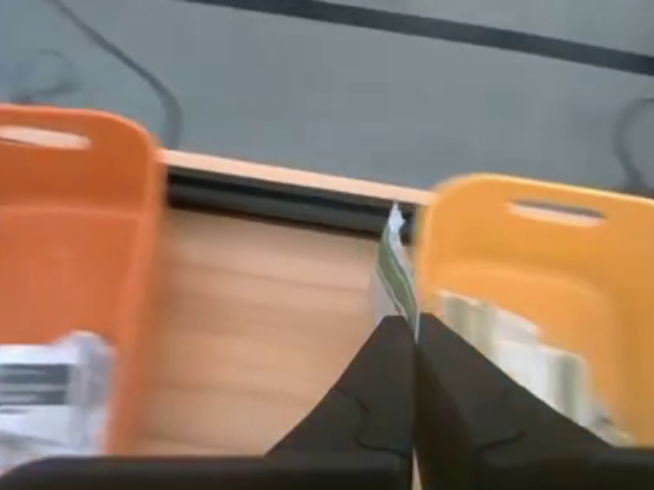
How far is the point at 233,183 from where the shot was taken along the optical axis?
0.331m

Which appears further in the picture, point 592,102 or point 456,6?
point 456,6

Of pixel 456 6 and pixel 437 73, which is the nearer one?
pixel 437 73

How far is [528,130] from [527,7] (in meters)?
0.425

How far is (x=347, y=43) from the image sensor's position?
4.866ft

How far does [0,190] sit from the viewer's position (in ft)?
1.073

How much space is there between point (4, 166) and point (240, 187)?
0.127 metres

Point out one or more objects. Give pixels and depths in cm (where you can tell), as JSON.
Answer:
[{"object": "yellow plastic bin", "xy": [566, 275], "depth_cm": 31.5}, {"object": "pale greenish strip packet", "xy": [396, 266]}]

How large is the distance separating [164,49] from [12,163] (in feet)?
4.179

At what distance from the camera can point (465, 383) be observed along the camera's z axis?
0.243ft

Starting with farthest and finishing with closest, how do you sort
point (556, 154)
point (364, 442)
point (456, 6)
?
point (456, 6) > point (556, 154) > point (364, 442)

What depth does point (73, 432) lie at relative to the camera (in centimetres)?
27.9

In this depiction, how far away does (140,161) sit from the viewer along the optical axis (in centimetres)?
29.3

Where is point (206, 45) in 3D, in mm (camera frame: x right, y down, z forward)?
(-314, -523, 1476)

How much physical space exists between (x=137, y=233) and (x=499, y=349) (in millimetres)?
216

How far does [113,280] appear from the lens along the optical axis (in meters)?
0.322

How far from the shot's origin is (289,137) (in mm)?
1359

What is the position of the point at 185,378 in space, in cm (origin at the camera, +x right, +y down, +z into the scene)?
(-7.6, 7.2, 30.5)
